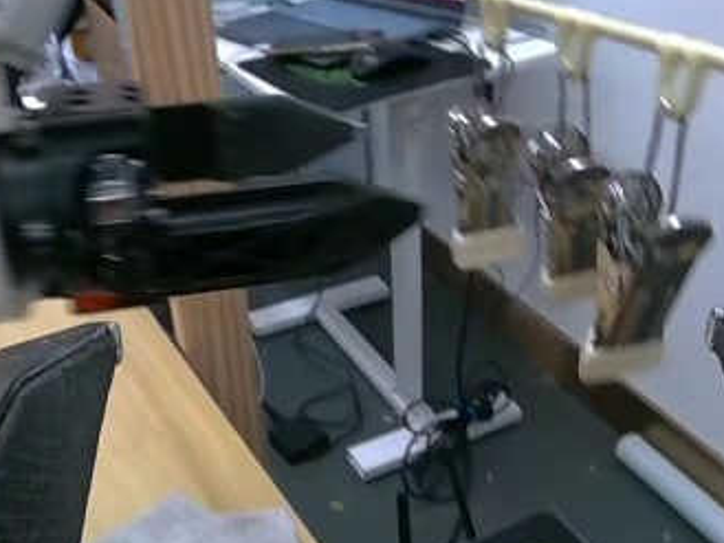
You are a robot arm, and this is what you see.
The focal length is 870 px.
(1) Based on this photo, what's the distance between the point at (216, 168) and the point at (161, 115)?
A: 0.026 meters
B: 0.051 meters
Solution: A
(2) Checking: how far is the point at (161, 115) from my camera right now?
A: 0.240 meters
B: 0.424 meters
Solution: A
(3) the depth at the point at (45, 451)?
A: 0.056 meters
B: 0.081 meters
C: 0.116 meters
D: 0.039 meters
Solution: B
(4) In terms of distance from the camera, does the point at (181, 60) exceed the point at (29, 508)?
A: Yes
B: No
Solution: A
